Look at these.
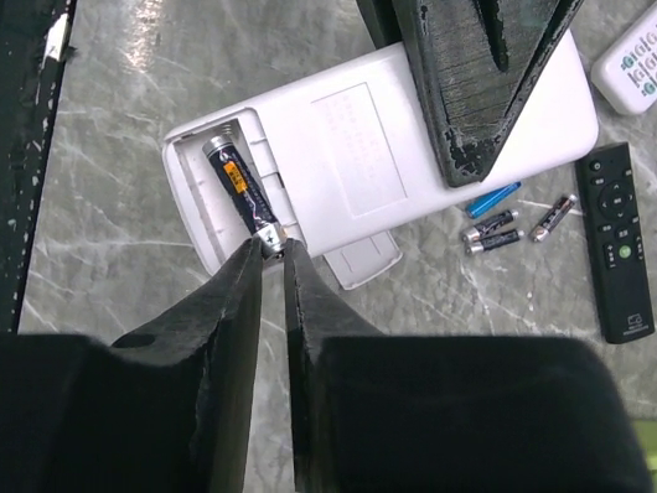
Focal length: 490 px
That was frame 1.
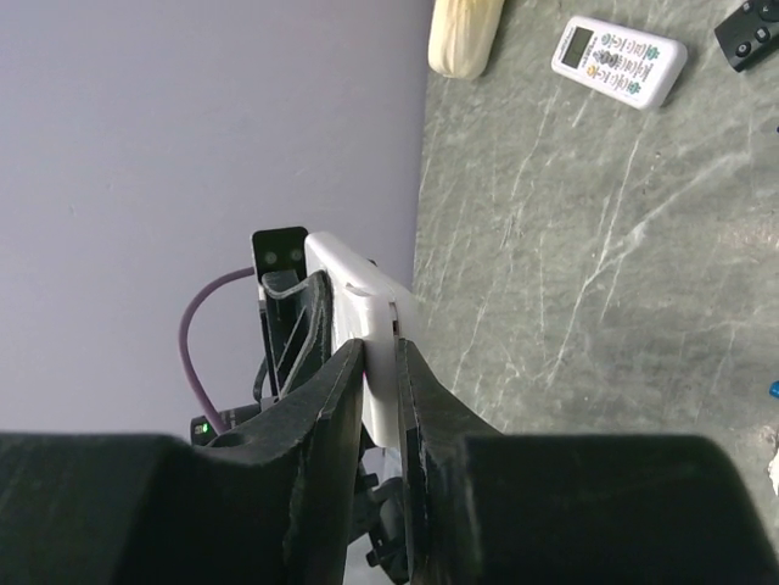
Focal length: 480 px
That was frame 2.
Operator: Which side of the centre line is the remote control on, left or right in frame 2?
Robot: Right.
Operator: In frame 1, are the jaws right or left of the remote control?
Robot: Left.
